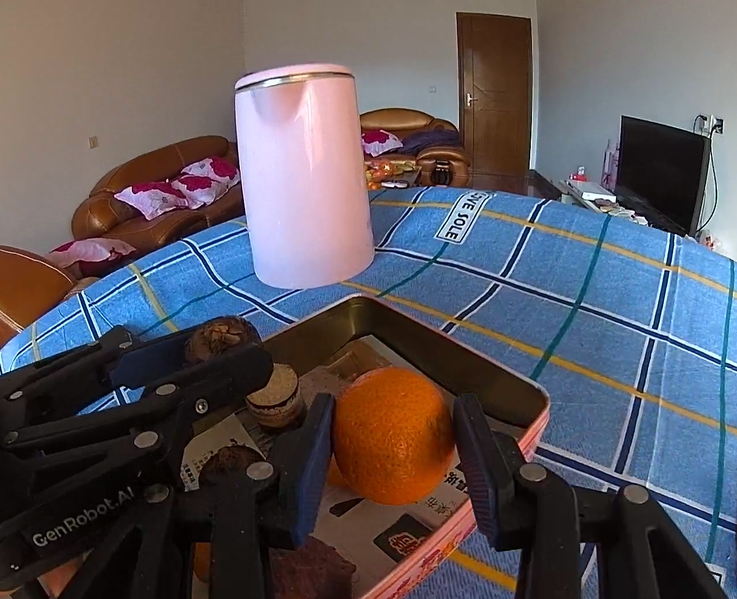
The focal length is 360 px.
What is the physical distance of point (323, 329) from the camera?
0.773 ft

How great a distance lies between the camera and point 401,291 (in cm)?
33.0

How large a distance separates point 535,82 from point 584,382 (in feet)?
14.54

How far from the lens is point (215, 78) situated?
3137 millimetres

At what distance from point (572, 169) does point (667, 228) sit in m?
1.81

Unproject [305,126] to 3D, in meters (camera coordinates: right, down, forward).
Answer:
(-0.057, -0.151, 0.283)

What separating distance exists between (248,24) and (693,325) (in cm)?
496.3

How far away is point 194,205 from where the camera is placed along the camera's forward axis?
83.43 inches

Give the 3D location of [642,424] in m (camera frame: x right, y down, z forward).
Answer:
(0.173, 0.079, 0.167)

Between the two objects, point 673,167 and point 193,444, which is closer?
point 193,444

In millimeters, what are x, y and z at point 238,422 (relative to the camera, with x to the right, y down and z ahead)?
(-83, 76, 206)

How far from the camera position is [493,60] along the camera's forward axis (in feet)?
10.74

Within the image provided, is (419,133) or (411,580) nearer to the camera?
(411,580)

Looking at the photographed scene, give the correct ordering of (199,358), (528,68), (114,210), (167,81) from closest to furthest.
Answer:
1. (199,358)
2. (114,210)
3. (167,81)
4. (528,68)

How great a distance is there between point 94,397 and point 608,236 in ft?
1.38

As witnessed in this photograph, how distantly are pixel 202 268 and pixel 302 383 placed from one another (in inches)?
9.16

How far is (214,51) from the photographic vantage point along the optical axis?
9.802 feet

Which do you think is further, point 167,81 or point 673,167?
point 167,81

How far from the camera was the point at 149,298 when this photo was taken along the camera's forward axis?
33.7cm

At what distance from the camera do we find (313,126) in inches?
11.27

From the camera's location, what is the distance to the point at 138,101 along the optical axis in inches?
88.85

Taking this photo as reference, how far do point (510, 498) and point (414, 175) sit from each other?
2.26 meters

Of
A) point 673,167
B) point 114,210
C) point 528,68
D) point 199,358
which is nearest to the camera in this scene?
point 199,358
